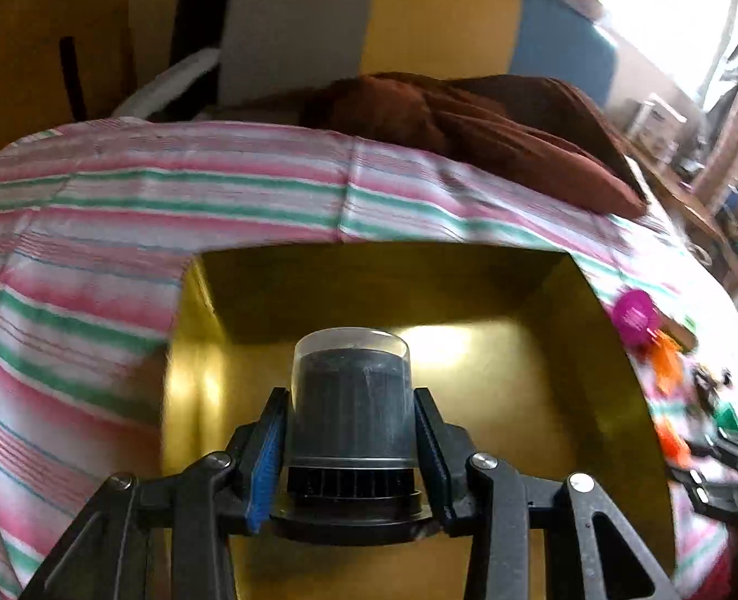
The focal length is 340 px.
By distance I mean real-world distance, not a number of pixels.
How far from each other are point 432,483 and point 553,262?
220mm

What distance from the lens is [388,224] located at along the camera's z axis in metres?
0.288

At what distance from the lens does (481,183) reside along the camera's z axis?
1.195 ft

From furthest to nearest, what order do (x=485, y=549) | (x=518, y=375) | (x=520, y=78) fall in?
1. (x=520, y=78)
2. (x=518, y=375)
3. (x=485, y=549)

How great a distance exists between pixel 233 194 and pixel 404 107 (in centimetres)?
22.9

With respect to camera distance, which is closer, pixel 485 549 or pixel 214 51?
pixel 485 549

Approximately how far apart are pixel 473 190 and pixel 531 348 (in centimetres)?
19.3

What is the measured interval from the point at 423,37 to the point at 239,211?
0.739m

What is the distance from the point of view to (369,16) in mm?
614

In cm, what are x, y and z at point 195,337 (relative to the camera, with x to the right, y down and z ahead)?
(-9.5, 2.1, 16.7)

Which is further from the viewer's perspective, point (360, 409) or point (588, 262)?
point (588, 262)

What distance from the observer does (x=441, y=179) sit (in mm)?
355

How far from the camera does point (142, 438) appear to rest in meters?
0.152

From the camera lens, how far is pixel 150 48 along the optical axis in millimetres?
795

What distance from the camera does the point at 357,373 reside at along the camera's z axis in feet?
0.318

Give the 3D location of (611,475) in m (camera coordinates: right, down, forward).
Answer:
(0.182, 0.128, 0.177)

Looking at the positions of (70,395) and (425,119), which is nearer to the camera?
(70,395)

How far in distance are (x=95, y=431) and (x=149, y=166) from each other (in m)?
0.279

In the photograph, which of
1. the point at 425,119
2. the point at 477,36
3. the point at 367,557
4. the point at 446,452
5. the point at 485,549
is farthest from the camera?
the point at 477,36

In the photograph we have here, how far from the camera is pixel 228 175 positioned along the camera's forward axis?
294 mm

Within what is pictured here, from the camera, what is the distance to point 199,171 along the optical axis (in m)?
0.292

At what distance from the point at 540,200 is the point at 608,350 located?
0.251 meters

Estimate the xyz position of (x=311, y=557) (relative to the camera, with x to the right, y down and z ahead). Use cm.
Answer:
(-2.8, 13.4, 13.7)
